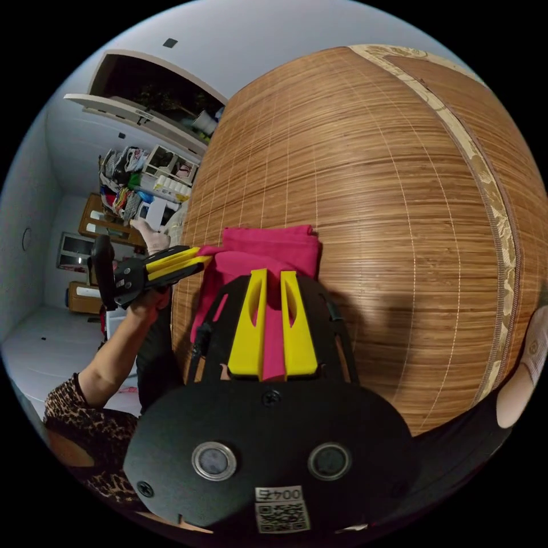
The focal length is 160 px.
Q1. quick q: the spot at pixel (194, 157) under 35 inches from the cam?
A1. no

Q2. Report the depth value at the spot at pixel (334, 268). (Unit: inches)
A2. 11

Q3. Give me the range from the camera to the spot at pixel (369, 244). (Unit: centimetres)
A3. 24

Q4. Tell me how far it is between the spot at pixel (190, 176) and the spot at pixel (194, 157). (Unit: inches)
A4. 13

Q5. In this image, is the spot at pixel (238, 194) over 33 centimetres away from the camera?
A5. yes

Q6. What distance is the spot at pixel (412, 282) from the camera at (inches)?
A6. 7

